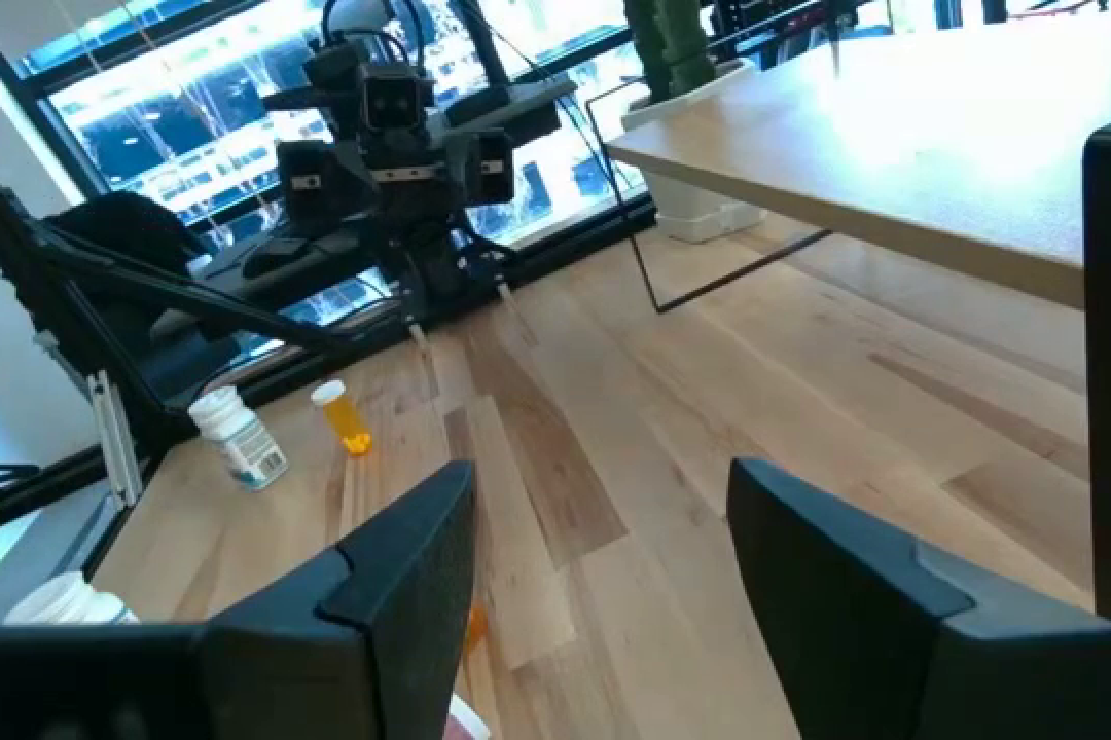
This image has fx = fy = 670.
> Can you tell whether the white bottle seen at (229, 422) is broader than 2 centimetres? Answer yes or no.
yes
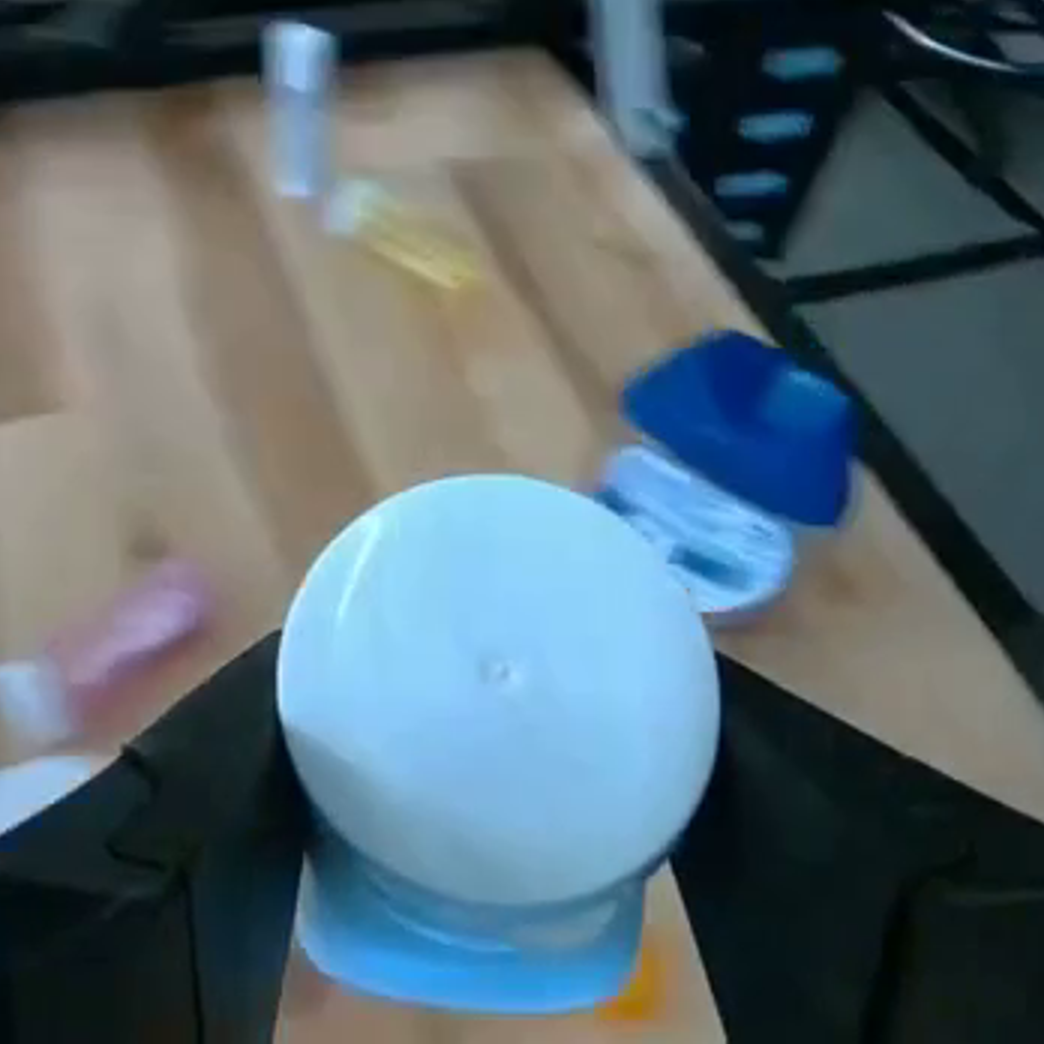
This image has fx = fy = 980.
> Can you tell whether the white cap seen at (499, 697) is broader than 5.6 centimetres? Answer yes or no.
no
